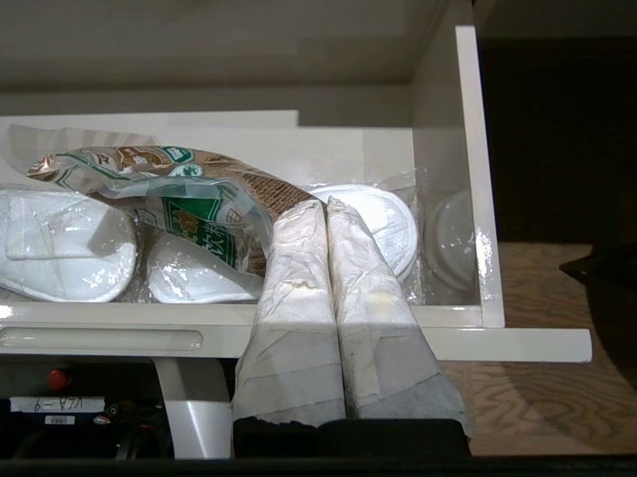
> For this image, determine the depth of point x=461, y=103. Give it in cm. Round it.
Looks like 32 centimeters.
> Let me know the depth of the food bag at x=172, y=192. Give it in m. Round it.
It's roughly 0.27 meters from the lens.
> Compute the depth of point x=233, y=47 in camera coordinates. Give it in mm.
It's roughly 427 millimeters from the lens.
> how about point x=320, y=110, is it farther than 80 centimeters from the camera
No.
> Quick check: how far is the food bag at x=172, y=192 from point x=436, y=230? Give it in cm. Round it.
Estimated: 23 centimeters.
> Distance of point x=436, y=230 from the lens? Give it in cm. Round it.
38 centimeters from the camera.
